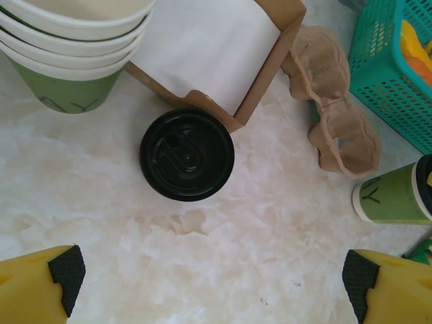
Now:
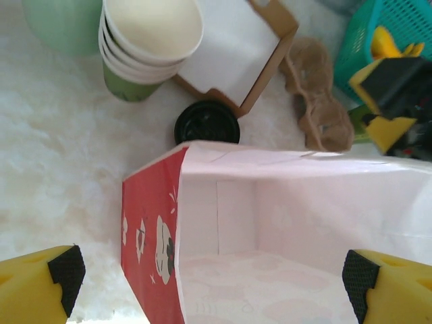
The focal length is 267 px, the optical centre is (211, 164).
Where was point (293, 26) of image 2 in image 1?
[298, 11]
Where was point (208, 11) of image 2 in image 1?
out of view
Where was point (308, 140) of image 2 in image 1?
[322, 157]
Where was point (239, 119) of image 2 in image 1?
[232, 134]
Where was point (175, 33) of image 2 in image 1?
out of view
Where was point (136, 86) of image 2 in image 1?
[61, 85]
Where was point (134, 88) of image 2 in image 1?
[60, 88]
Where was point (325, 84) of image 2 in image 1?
[341, 86]
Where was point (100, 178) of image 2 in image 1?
[22, 230]
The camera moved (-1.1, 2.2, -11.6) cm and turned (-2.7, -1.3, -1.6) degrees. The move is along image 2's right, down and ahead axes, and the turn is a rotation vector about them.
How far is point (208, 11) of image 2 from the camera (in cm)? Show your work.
Match in image 1: out of view, so can't triangulate
Depth ~ 42.3 cm
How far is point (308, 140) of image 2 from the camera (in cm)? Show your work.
Match in image 1: (322, 157)
Lens distortion: small
With the camera's turn undone = (322, 157) rotated by (2.7, 1.3, 1.6) degrees = (330, 147)
Disparity in x = 330 - 308 = 22 px
Pixels from centre = 330 - 211 = 119 px
Depth = (focal length * move right - pixels from centre * move ahead) / disparity = (267 * (-1.1) - 119 * (-11.6)) / 22 = (-293.7 - (-1380.4)) / 22 = 1086.7 / 22 = 49.4 cm
